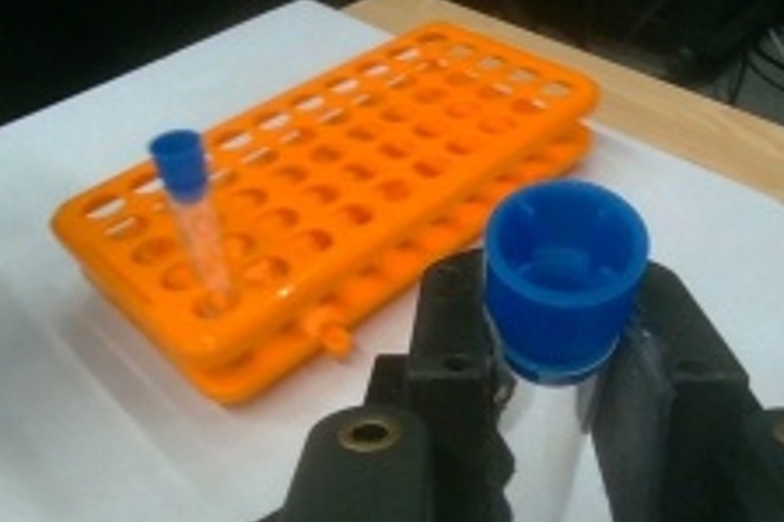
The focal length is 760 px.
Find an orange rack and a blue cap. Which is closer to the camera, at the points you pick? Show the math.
Orange rack: pixel (369, 166), depth ≈ 34.3 cm
Blue cap: pixel (565, 232), depth ≈ 8.2 cm
Comparison: 8.2 < 34.3
Closer to the camera: blue cap
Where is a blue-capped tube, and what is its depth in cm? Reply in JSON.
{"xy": [176, 152], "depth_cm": 23.1}
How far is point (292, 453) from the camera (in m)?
0.289
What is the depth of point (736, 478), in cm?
7.1
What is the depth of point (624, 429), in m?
0.084
